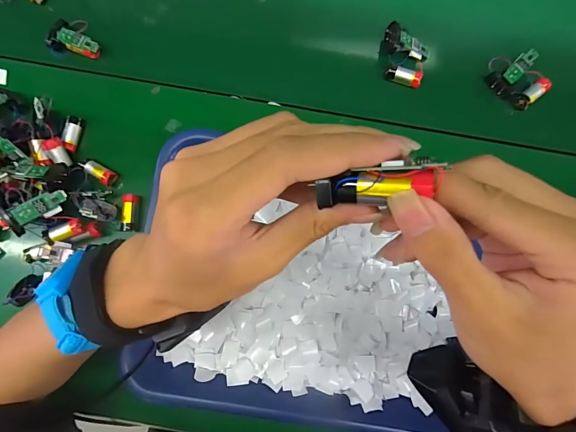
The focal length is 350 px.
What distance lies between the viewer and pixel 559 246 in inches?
4.83

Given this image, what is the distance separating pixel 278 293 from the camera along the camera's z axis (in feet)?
1.14

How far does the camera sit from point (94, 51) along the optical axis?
386 millimetres

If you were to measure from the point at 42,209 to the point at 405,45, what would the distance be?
1.275 ft

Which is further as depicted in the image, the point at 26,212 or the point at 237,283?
the point at 26,212

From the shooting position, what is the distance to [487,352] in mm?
149

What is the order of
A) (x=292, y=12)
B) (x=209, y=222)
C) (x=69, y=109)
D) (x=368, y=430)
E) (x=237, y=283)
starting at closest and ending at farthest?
1. (x=209, y=222)
2. (x=237, y=283)
3. (x=368, y=430)
4. (x=69, y=109)
5. (x=292, y=12)

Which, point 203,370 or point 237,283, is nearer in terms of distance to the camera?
point 237,283

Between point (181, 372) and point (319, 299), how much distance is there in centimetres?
14.6

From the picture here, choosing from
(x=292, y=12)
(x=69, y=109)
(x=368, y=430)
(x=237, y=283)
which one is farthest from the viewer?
(x=292, y=12)

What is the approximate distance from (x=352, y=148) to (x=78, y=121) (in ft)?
1.16

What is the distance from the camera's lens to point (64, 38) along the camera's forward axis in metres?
0.38

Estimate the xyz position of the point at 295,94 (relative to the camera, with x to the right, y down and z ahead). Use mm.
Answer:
(15, -213, 626)

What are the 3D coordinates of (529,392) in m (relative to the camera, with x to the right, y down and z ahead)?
(0.109, 0.079, 0.154)

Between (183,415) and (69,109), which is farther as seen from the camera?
(69,109)

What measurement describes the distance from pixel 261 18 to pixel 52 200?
42.3 cm

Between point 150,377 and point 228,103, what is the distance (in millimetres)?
288

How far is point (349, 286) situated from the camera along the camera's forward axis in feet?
1.14

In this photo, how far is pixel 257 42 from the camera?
58.3cm

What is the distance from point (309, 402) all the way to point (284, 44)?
530mm

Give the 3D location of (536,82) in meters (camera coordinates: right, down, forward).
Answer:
(0.262, -0.141, 0.367)

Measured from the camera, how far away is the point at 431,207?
0.418ft

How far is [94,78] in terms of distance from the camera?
0.38 m
